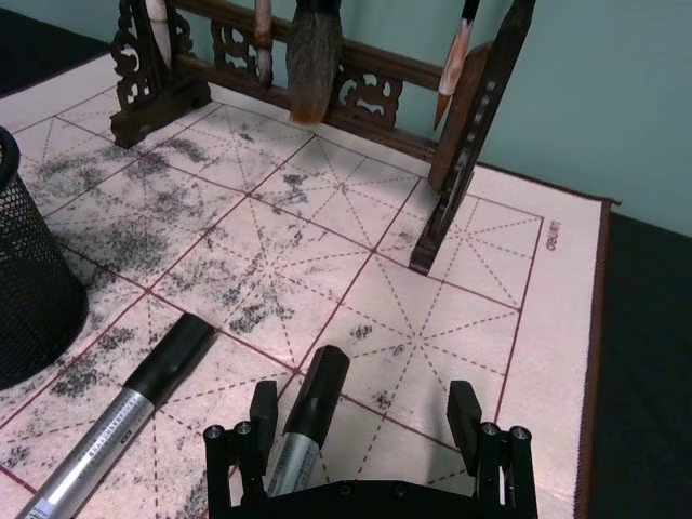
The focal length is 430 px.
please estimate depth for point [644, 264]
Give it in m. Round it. about 0.30 meters
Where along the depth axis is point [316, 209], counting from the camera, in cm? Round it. about 31 centimeters
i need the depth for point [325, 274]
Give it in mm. about 265 millimeters
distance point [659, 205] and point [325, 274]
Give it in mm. about 278 millimeters
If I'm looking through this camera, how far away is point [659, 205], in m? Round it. about 0.34 meters
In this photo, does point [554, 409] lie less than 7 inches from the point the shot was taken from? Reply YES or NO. NO
